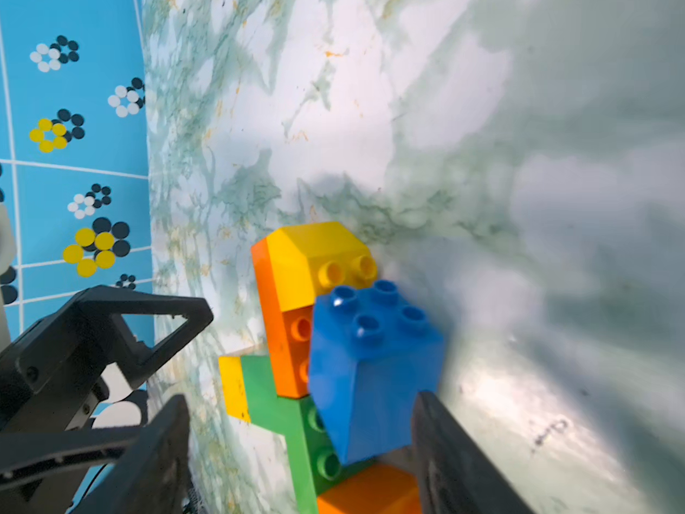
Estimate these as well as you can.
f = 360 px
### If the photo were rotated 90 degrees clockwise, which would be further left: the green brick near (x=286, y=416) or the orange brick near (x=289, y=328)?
the green brick

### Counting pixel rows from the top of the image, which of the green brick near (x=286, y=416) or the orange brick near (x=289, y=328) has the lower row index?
the orange brick

